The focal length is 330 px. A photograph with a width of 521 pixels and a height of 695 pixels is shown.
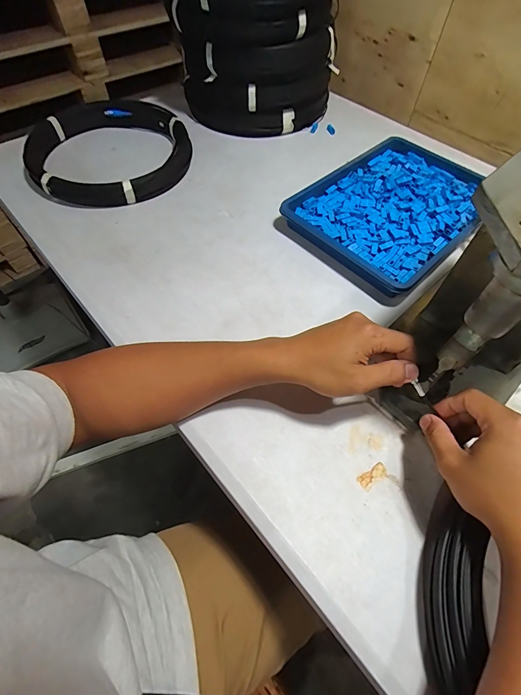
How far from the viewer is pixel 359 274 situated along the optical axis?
1.571 feet

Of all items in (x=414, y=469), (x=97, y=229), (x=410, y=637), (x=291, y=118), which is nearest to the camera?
(x=410, y=637)

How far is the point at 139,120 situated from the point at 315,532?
30.61 inches

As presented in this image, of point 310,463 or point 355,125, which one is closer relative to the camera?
point 310,463

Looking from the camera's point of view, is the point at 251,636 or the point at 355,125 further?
the point at 355,125

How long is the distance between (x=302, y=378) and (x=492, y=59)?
77.8cm

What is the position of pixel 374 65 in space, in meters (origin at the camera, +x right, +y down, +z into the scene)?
(0.272, -0.676, 0.797)

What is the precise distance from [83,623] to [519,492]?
0.35 meters

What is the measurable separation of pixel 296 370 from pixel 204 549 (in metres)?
0.27

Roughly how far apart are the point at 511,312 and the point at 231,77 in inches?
24.73

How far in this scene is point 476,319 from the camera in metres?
0.27

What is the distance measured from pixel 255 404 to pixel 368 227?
0.35m

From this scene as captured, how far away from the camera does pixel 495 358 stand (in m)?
0.39

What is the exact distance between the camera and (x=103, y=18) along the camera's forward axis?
105.8 centimetres

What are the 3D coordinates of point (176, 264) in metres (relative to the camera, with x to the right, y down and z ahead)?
(-0.123, -0.121, 0.485)

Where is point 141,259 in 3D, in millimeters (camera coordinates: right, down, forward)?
(-175, -129, 488)

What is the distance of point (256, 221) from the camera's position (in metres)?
0.56

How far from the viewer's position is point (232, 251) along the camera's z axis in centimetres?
51.3

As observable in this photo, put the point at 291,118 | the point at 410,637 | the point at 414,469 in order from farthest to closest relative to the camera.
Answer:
1. the point at 291,118
2. the point at 414,469
3. the point at 410,637

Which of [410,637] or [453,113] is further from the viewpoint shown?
[453,113]

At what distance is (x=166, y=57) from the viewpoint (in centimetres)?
126.0

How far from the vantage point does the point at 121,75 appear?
1.20 m

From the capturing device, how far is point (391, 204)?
548 millimetres
